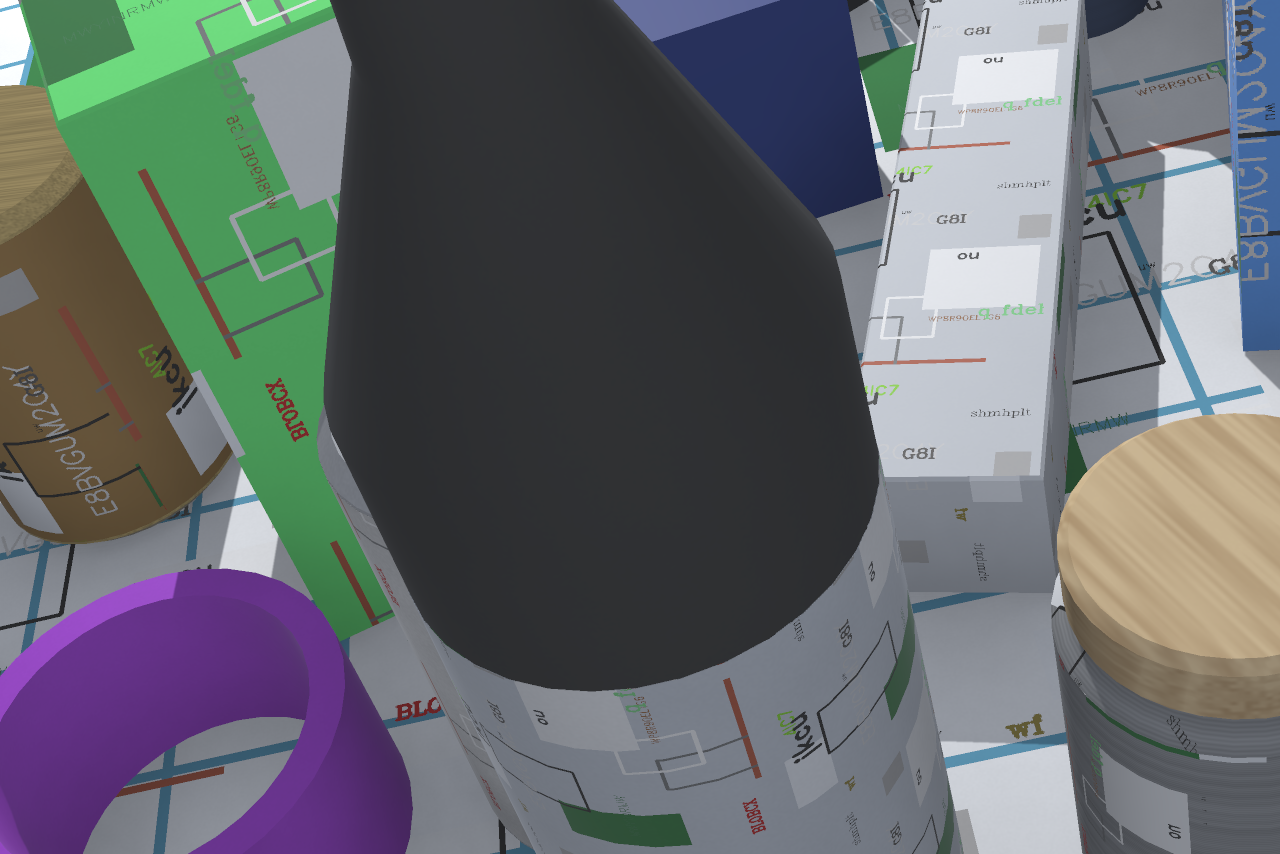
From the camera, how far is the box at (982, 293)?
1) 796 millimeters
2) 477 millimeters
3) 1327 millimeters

2)

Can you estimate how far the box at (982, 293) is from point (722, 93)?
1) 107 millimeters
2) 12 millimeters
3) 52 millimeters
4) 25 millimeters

1)

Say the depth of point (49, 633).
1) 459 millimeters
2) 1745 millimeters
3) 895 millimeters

1)

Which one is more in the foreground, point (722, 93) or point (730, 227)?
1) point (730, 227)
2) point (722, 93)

1)

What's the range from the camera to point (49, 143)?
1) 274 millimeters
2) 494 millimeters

2)

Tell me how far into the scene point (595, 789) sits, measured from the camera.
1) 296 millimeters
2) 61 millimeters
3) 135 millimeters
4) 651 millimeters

1)

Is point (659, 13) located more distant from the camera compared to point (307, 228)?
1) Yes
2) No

1)

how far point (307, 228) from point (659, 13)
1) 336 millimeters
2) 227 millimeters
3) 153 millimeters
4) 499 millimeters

3)

